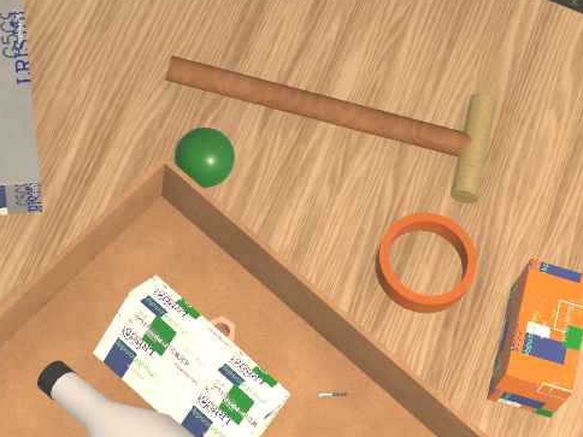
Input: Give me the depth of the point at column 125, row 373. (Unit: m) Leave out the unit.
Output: 1.41
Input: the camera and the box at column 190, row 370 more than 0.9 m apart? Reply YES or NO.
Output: YES.
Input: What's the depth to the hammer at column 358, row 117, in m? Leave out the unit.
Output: 1.55
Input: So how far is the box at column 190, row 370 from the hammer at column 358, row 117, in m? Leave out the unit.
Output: 0.33
